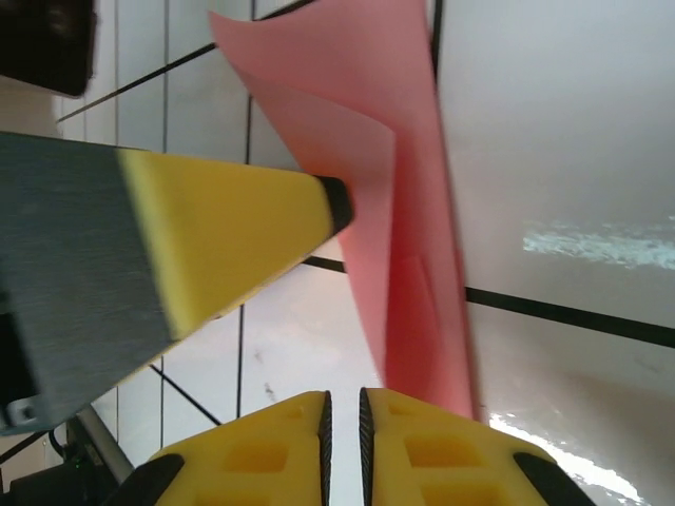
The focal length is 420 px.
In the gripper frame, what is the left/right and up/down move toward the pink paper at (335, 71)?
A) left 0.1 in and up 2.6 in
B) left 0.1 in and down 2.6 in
A) left 0.1 in and up 2.6 in

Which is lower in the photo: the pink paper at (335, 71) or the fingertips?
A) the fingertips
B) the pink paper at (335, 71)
A) the fingertips

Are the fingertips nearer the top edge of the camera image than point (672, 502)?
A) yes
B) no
A) yes

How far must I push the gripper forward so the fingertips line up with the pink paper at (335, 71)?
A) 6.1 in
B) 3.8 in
B) 3.8 in

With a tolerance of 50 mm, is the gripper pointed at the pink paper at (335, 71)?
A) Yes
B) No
B) No

